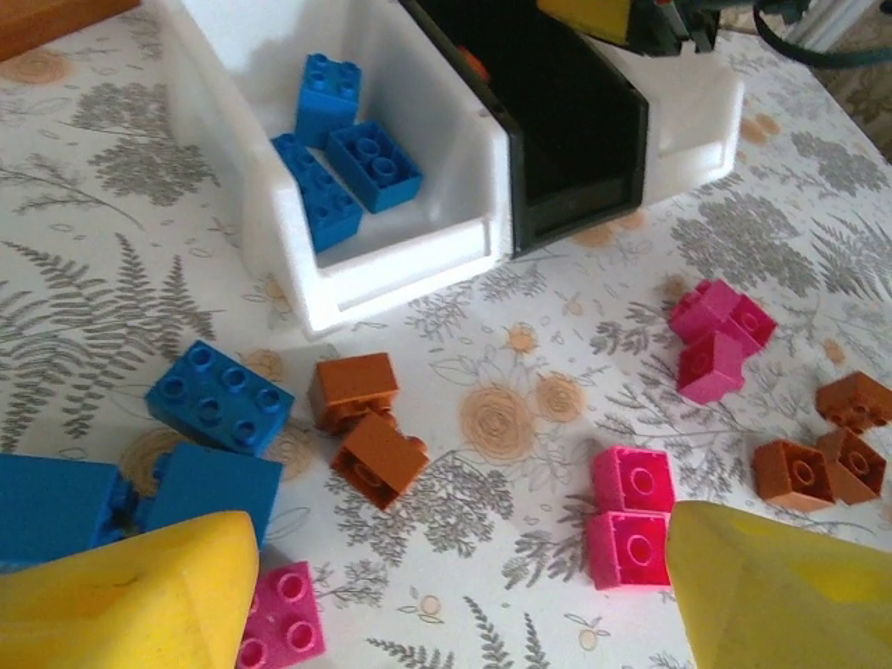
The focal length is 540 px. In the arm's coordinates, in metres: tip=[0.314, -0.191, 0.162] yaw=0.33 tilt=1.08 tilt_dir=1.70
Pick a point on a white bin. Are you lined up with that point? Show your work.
White bin: at (420, 257)
Where the gripper would land, going straight down: (332, 623)
Error right in the image ~ 0.017 m
Error up in the image ~ 0.152 m
Image right, in the arm's axes = (cos(yaw), sin(yaw)) = (cos(0.33), sin(0.33)) = (0.946, 0.324)
Image up, in the arm's axes = (-sin(yaw), cos(yaw)) = (-0.324, 0.946)
Move = error right * image right + error up * image up = 0.017 * (0.946, 0.324) + 0.152 * (-0.324, 0.946) = (-0.033, 0.149) m
Goal = tip + move = (0.314, -0.191) + (-0.033, 0.149) = (0.281, -0.042) m
Length of the move = sqrt((-0.033)**2 + 0.149**2) = 0.153 m
Lined up (within 0.02 m)? 0.153 >= 0.02, so no
